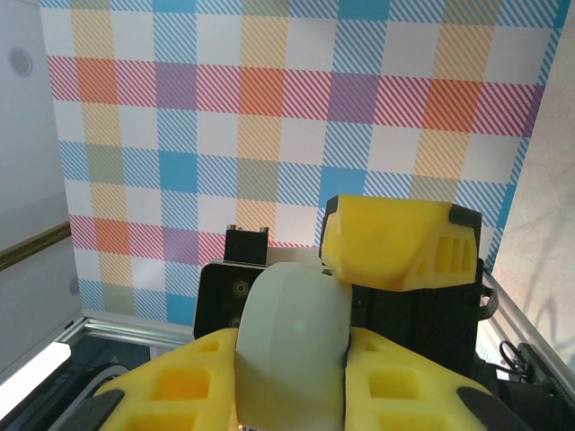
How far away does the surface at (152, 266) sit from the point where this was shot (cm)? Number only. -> 84.9
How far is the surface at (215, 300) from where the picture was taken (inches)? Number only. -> 6.7
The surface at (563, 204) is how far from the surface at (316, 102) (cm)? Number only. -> 42.1
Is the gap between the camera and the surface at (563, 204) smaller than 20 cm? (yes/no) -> No.
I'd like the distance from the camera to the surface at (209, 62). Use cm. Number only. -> 67.8
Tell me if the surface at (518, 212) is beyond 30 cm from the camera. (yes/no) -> Yes.
